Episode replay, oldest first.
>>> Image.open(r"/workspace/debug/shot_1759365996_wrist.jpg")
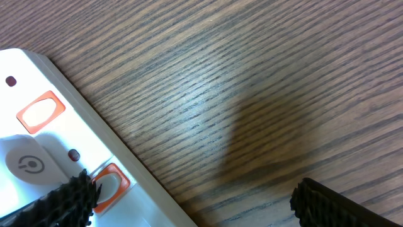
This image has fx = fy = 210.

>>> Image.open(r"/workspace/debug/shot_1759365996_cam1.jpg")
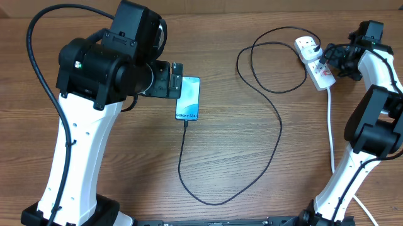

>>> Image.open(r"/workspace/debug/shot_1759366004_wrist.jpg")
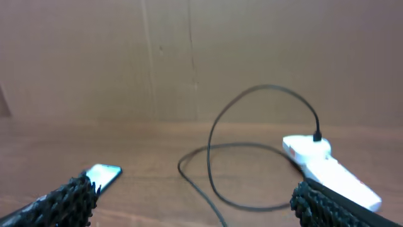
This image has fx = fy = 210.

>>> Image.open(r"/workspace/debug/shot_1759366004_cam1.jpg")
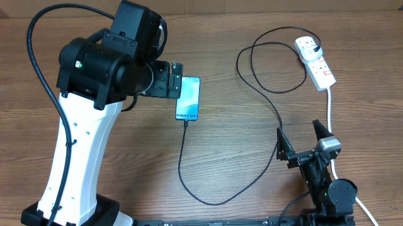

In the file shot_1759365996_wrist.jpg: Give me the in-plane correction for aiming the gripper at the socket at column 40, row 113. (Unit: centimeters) I'd say 8.5 centimeters to the left and 2.6 centimeters up.
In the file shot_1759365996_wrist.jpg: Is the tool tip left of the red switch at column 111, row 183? no
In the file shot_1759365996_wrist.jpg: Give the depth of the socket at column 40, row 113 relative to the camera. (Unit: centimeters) The socket at column 40, row 113 sits about 10.8 centimeters away.
